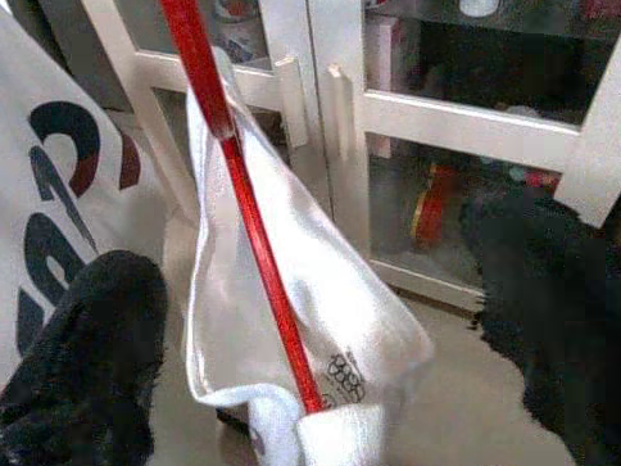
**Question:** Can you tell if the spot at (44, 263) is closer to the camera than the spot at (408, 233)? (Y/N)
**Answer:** Y.

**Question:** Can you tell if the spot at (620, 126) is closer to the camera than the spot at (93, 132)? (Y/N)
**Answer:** N.

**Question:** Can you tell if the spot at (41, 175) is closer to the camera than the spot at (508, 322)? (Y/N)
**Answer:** N.

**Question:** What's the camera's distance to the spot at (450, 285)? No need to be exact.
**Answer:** 970 mm.

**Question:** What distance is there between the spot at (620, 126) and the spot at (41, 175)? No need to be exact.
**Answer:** 556 mm.

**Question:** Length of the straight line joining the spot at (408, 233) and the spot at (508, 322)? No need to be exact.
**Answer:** 865 mm.

